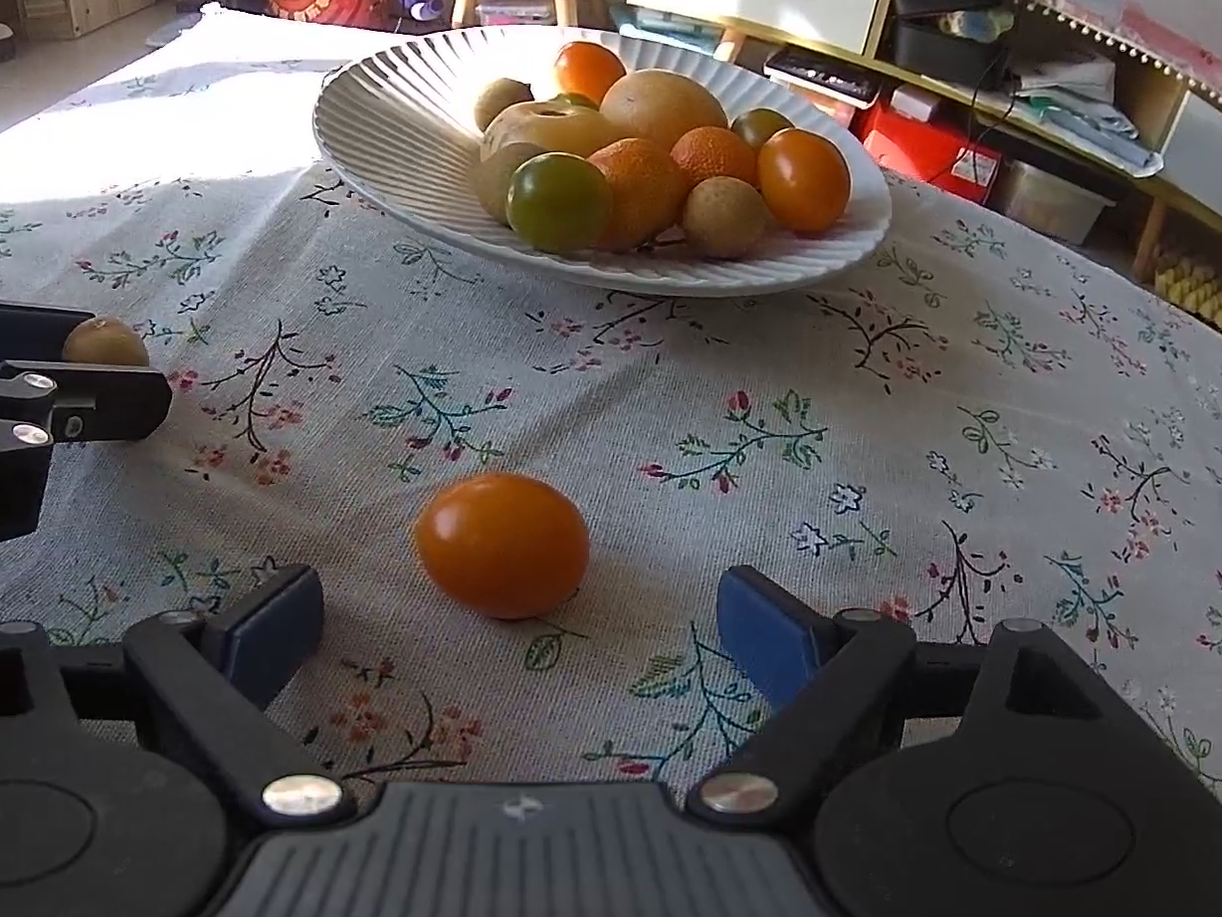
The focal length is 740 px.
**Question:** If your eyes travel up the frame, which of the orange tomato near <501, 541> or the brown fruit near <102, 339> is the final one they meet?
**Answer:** The brown fruit.

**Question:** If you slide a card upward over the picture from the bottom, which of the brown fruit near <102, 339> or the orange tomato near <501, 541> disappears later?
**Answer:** The brown fruit.

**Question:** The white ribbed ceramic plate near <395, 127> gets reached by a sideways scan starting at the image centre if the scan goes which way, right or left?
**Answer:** Left.

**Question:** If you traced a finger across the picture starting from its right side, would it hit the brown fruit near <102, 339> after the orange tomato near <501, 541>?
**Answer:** Yes.

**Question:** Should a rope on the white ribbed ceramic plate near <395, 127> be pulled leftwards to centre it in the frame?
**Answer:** No.

